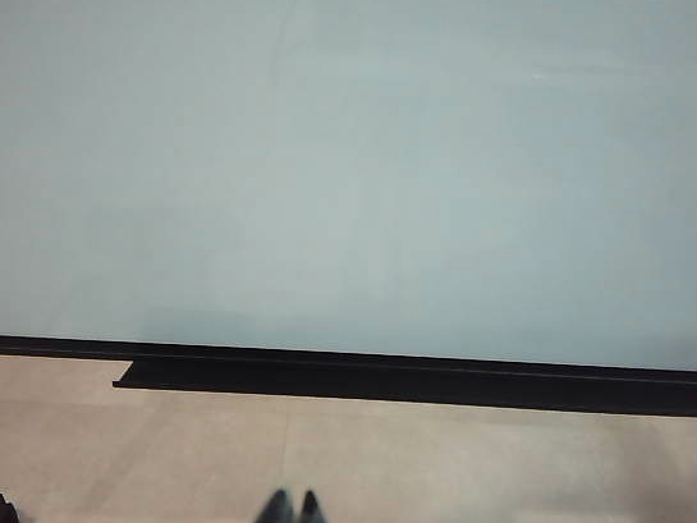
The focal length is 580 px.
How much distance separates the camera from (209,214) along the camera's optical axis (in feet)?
1.69

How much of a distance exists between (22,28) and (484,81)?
35.0 cm

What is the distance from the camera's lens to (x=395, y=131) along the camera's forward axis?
47.6 centimetres

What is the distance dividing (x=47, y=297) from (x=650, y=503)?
0.56 m

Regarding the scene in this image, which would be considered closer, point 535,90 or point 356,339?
point 535,90

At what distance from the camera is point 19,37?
0.45m

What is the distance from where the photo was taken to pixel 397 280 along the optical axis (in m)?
0.55

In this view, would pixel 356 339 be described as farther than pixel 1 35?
Yes

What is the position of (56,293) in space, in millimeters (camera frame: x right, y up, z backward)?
(-281, -31, -561)

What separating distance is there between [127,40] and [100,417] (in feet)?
0.99

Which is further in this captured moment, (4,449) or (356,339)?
(356,339)

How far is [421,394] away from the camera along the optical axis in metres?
0.53

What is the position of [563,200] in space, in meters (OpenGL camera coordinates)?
(0.184, 0.053, -0.502)

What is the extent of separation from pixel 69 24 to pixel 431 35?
0.881 ft

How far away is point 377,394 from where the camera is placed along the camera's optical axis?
0.53 meters

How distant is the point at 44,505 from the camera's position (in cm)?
41.4

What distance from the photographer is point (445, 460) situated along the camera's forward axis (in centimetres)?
46.3
